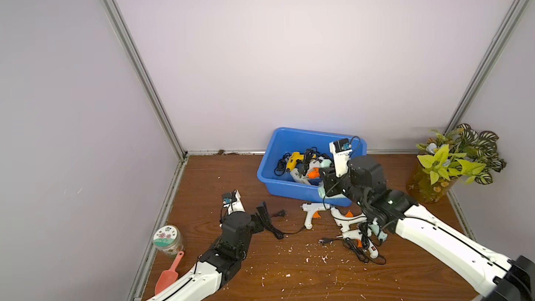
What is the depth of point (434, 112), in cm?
110.5
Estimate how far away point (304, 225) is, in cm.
98.6
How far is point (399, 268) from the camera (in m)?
0.897
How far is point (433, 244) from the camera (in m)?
0.496
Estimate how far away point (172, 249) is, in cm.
88.4
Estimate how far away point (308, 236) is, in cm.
97.2
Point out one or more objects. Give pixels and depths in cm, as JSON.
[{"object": "glass jar floral lid", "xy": [168, 239], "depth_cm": 88.1}, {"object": "potted green plant", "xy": [444, 159], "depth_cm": 88.4}, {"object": "black power plug cable", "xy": [263, 215], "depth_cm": 77.0}]
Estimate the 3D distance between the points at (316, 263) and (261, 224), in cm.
27.4
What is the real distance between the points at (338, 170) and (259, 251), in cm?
44.9
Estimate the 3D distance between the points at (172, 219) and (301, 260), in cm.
52.3
